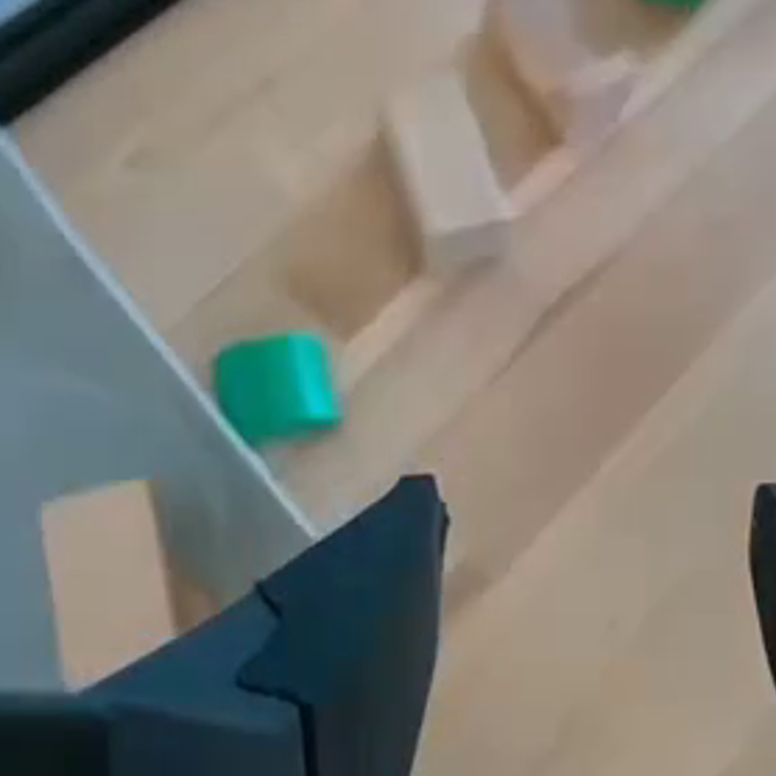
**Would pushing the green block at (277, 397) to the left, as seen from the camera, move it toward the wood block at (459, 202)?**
No.

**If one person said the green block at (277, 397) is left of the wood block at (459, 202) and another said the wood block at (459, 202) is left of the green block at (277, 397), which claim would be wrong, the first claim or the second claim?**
The second claim.

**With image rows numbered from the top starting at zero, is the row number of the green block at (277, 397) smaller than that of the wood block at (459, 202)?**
No.

